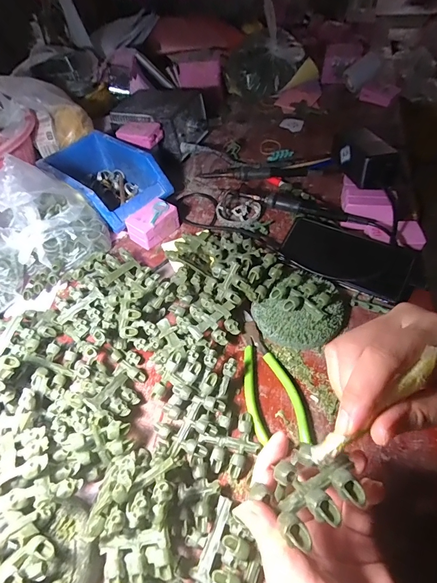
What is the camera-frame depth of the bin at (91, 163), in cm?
55.5
